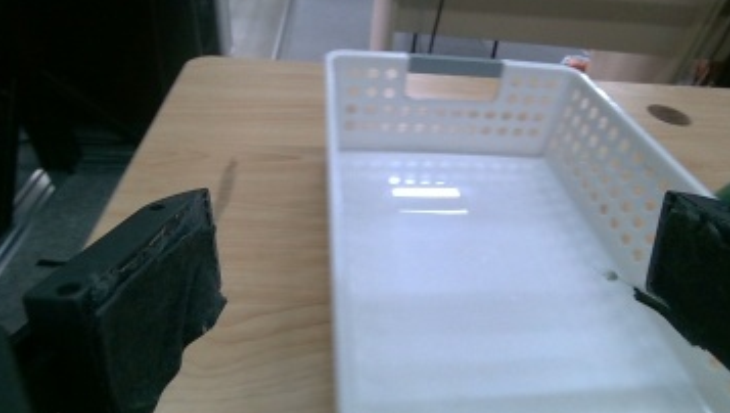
Which is the more distant of the spot at (205, 27) and the spot at (301, 405)?

The spot at (205, 27).

Does the spot at (113, 46) lie beyond 60 centimeters of the camera? (Y/N)

Y.

If I'm looking through this camera, how far away is the spot at (3, 301), in cm?

97.2 centimeters.

Please report the distance between the lens and the spot at (15, 127). (in cm)

111.6 centimeters.

The spot at (191, 127) and the spot at (72, 232): which of them is farther from the lens?

The spot at (72, 232).

How far is the spot at (72, 232) to the spot at (15, 127), in cm?

28.6 centimeters.

